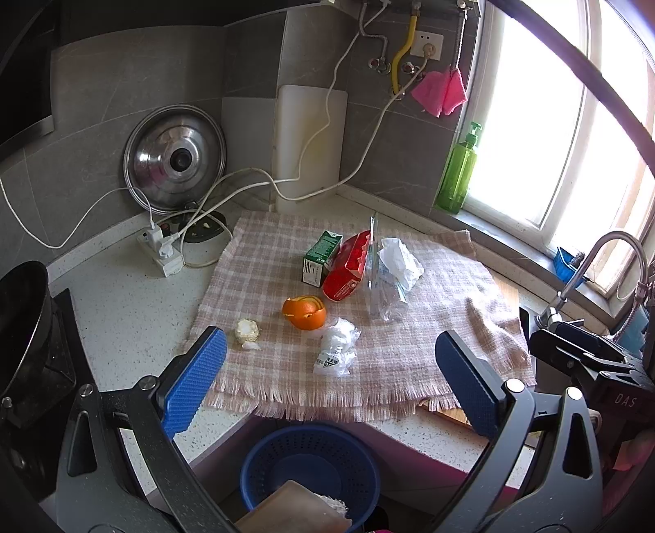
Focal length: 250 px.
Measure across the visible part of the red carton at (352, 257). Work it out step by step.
Physical size ≈ 15.9 cm
Edge pixels: (333, 300), (366, 230)
Size in the image = √((366 - 333)² + (300 - 230)²) = 77 px
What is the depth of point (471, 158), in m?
0.621
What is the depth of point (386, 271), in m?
0.466
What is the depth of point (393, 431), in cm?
29.4
